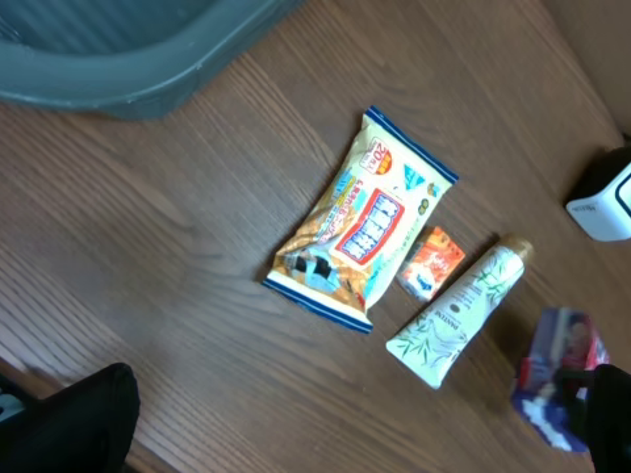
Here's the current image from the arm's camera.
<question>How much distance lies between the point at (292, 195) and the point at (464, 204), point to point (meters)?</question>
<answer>~0.223 meters</answer>
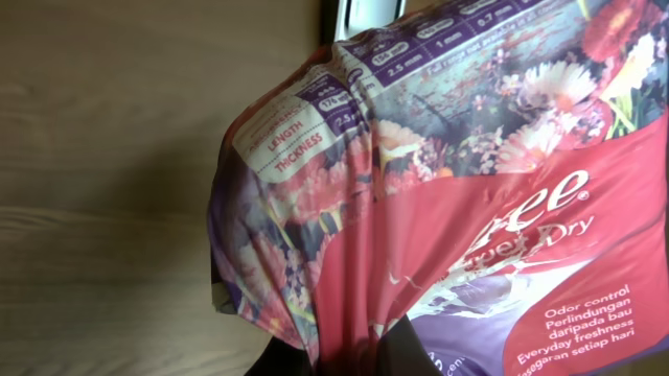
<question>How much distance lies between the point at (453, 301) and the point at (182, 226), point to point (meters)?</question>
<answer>~0.368 meters</answer>
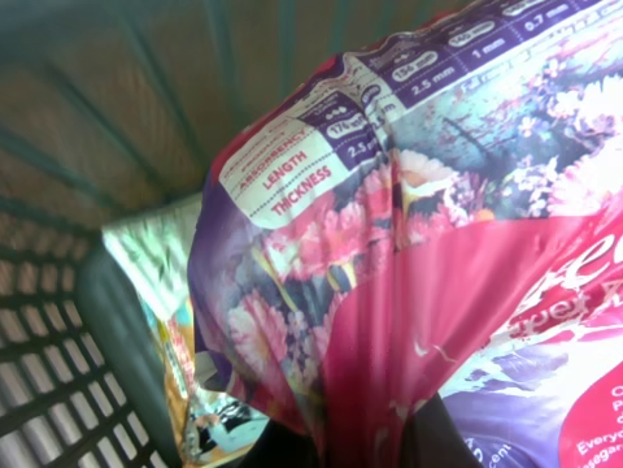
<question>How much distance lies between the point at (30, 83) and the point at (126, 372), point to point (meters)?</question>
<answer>~0.251 meters</answer>
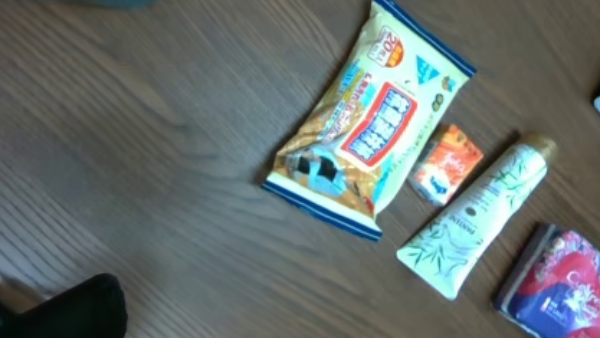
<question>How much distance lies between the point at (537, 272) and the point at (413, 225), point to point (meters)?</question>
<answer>~0.149 meters</answer>
